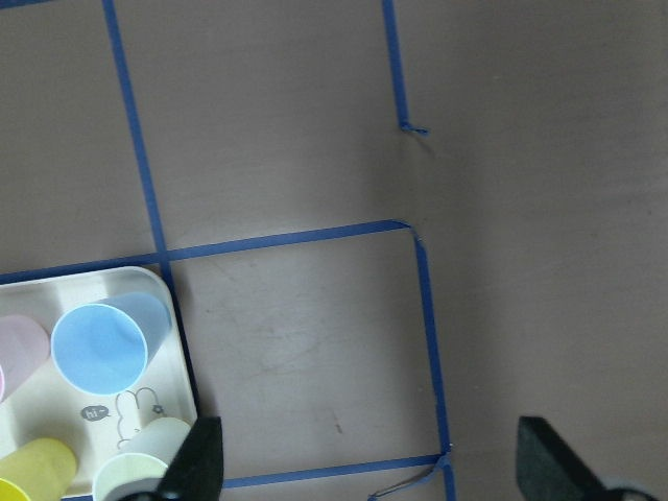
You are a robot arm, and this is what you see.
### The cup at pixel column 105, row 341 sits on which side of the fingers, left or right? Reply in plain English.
Left, judging by the image.

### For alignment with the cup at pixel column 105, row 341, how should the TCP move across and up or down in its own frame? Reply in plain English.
You'd move 22.6cm left and 5.6cm down.

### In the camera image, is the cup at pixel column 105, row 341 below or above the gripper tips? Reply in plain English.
In the camera image, the cup at pixel column 105, row 341 is above the gripper tips.

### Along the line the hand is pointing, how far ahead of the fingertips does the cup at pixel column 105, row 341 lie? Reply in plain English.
Looks like 27.7cm.

